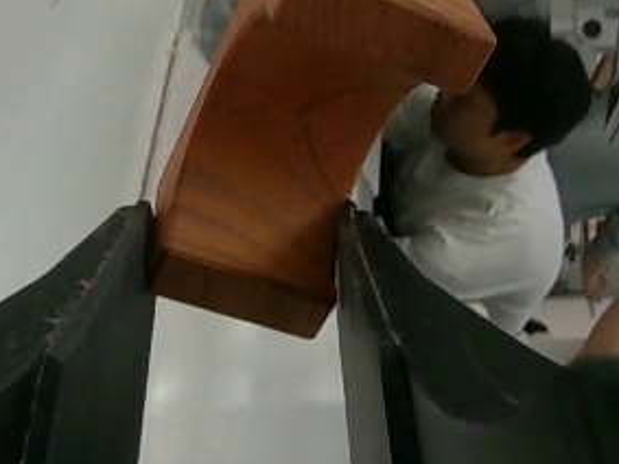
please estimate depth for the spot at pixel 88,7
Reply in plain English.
The depth is 46.1 cm.
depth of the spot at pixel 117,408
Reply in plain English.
The camera is 11.5 cm from the spot at pixel 117,408.
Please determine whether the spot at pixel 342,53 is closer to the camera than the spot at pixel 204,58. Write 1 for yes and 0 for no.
1
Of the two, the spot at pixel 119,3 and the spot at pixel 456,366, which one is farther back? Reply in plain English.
That's the spot at pixel 119,3.
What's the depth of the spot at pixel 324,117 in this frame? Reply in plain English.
Estimated at 13.4 cm.
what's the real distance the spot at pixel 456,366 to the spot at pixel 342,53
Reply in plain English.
roughly 5.9 cm
